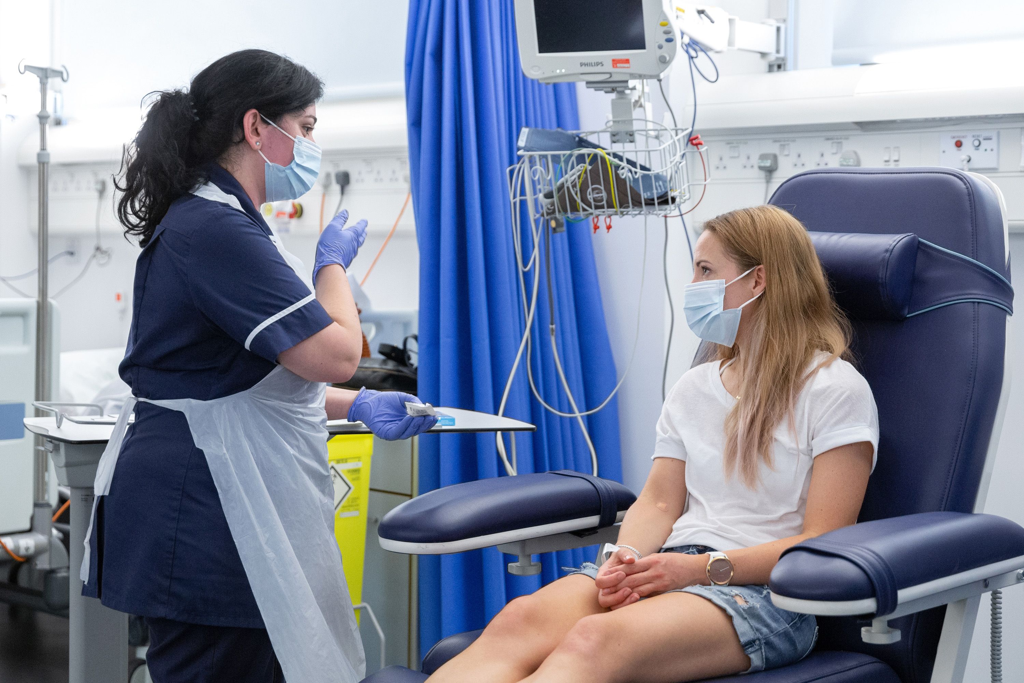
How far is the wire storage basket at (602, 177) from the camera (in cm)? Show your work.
Edges: (516, 166), (685, 156)
True span: about 32.4 cm
Span in the image = sqrt((685 - 516)^2 + (166 - 156)^2) = 169 px
Focal length: about 2340 px
Depth = focal length * true span / span in the image = 2340 * 32.4 / 169 = 448.6 cm
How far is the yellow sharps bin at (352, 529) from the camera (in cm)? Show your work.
Edges: (366, 433), (353, 603)
True span: about 34.7 cm
Span in the image = sqrt((366 - 353)^2 + (603 - 433)^2) = 170 px
Depth = focal length * true span / span in the image = 2340 * 34.7 / 170 = 477.6 cm
